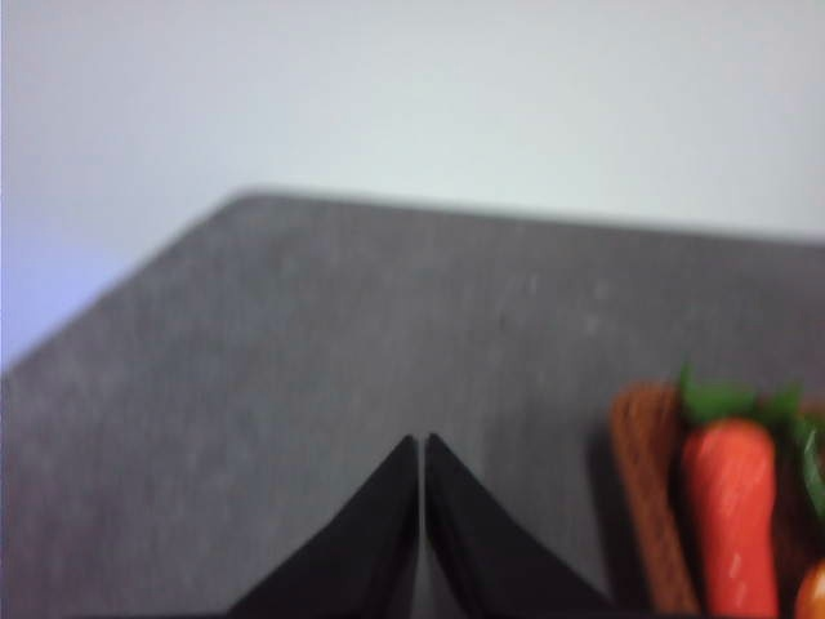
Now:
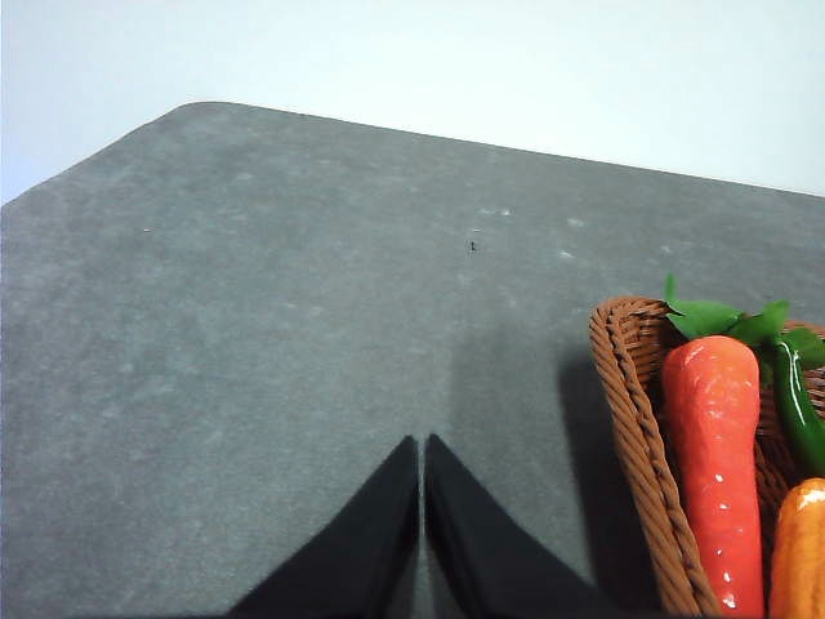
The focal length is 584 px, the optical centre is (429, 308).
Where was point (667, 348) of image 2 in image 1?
[686, 430]
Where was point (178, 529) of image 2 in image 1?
out of view
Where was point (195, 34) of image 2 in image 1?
[241, 135]
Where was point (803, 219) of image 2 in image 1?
out of view
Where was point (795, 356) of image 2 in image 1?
[813, 438]
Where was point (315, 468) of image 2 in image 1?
hidden
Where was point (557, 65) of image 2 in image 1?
[575, 139]
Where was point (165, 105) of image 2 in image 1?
[216, 198]
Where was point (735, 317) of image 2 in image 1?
[750, 398]
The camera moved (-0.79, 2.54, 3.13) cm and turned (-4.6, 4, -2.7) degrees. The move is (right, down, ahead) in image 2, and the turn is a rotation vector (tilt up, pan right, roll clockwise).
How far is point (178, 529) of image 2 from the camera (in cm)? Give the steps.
Same point in image 1: out of view, so can't triangulate
Depth by eye: about 23.6 cm
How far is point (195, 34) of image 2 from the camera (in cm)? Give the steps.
Same point in image 1: (241, 135)
Lens distortion: small
Without the rotation = (241, 135) rotated by (4.6, -4, 2.7) degrees = (199, 67)
Parallax in y = 67 - 34 = 33 px
Pixels from centre = 67 - 308 = -241 px
Depth = (focal length * move down - pixels from centre * move ahead) / parallax = (584 * 2.54 - (-241) * 3.13) / 33 = (1483.36 - (-754.33)) / 33 = 2237.69 / 33 = 67.8 cm
